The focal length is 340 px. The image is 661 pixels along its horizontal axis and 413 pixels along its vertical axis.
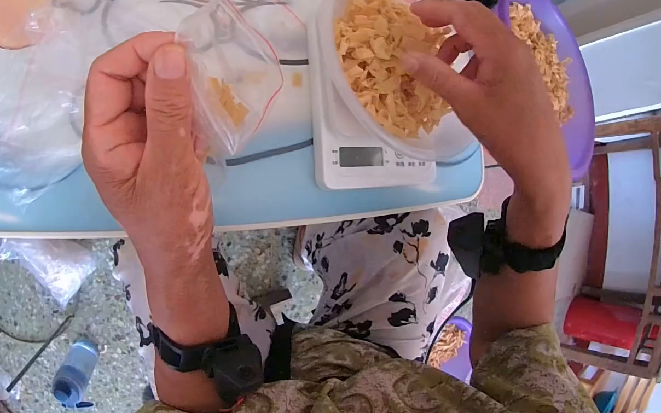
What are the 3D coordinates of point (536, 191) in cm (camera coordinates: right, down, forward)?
(14.0, -0.5, 19.7)

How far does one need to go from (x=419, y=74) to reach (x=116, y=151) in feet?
0.646

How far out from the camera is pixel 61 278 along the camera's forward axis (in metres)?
0.534

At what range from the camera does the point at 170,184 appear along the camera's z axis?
0.468 feet

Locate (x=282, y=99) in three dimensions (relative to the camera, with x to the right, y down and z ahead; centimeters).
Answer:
(-4.1, -9.4, 28.5)

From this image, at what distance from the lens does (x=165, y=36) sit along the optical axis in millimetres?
125

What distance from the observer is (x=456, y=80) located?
0.203 metres

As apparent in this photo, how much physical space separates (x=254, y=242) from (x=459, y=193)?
21.73 inches

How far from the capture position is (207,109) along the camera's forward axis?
154mm

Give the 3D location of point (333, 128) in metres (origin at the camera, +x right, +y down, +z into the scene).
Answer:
(0.003, -0.067, 0.287)

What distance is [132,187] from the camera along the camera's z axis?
0.141 meters

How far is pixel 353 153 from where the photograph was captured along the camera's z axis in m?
0.300

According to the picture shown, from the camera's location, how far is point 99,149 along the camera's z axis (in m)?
0.129

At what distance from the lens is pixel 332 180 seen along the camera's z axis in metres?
0.292
